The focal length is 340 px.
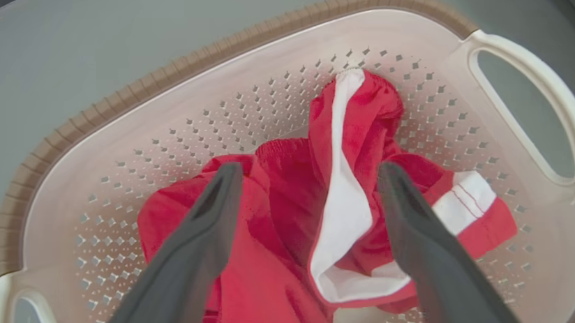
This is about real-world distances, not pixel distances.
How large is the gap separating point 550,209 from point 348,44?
16.1cm

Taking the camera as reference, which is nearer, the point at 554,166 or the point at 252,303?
the point at 252,303

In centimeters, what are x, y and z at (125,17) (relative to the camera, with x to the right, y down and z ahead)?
(-16.8, -14.9, 35.4)

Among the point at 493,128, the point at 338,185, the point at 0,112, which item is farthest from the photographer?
the point at 0,112

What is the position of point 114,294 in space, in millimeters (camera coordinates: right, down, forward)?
(-104, 80, 223)

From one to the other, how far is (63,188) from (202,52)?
0.105m

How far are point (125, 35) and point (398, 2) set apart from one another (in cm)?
28.0

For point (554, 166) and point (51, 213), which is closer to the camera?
point (51, 213)

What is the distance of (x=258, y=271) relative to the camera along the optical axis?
0.639ft

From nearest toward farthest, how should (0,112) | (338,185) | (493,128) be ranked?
(338,185) < (493,128) < (0,112)

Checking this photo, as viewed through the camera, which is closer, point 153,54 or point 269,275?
point 269,275

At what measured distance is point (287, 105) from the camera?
260 millimetres

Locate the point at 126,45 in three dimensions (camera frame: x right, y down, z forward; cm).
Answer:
(-16.2, -11.7, 34.8)

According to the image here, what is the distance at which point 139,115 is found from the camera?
0.196m

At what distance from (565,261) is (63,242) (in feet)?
0.916

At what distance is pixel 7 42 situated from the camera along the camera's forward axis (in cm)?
34.6

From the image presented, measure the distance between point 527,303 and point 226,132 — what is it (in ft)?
0.722

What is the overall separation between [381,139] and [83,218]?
18.9 centimetres

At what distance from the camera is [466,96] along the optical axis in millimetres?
216

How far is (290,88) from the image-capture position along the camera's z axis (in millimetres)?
245

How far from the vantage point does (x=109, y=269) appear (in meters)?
0.226

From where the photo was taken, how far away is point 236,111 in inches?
9.45

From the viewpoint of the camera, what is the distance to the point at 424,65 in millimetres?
228
